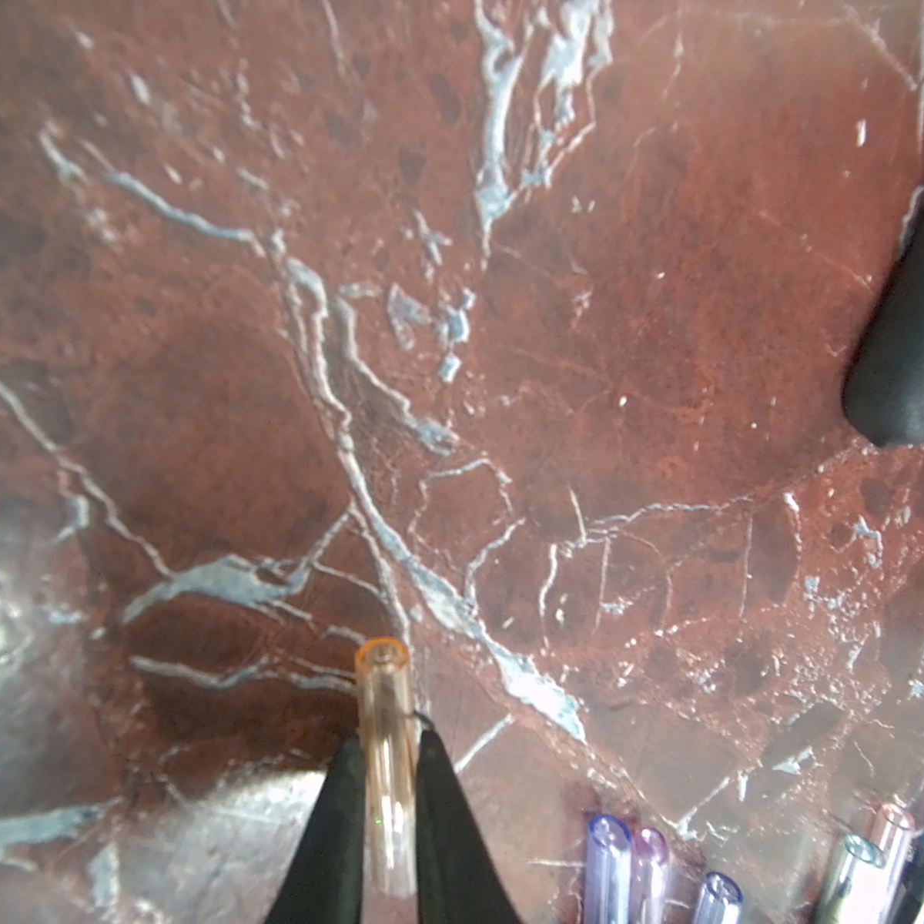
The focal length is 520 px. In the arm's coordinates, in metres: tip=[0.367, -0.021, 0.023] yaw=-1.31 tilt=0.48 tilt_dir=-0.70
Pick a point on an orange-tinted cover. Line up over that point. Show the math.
Orange-tinted cover: at (384, 768)
Where the gripper would land: (387, 750)
Offset right in the picture: about 0.000 m
Offset up in the picture: about -0.003 m
Picture right, in the arm's axes = (cos(yaw), sin(yaw)) = (cos(-1.31), sin(-1.31)) = (0.258, -0.966)
Picture up, in the arm's axes = (-sin(yaw), cos(yaw)) = (0.966, 0.258)
Move = offset right * picture right + offset up * picture up = 0.000 * (0.258, -0.966) + (-0.003) * (0.966, 0.258) = (-0.003, -0.001) m
New position = tip + move = (0.367, -0.021) + (-0.003, -0.001) = (0.364, -0.022) m
Distance to move = sqrt((-0.003)^2 + (-0.001)^2) = 0.003 m
Lined up before moving (within 0.02 m)? 0.003 < 0.02, so yes
